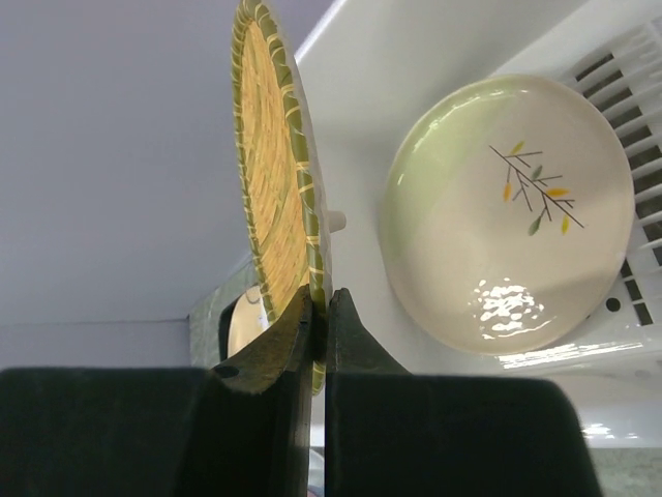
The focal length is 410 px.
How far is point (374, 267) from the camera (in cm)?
38.1
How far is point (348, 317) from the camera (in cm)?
11.0
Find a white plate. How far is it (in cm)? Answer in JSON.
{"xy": [498, 263], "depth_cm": 30.1}
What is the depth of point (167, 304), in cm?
89.4
